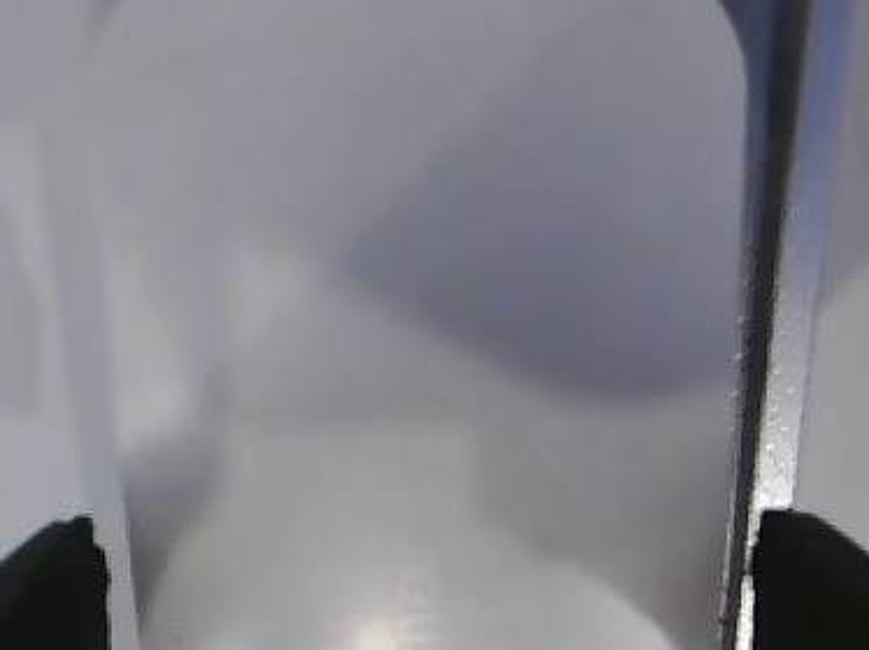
Query: In the robot's wrist image, does the tool tip move up or down to aim at the blackboard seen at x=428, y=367?
A. up B. down
Result: A. up
Query: how much further does the gripper need to advance to be level with the eraser
Use centimeters.
Result: 0.6 cm
Query: Looking at this photo, what's the depth of the blackboard?
A. 22.6 cm B. 11.7 cm
Result: B. 11.7 cm
Query: What left/right and up/down correction puts the eraser dead ahead of the jaws, in centimeters?
Result: left by 0.0 cm, up by 1.7 cm
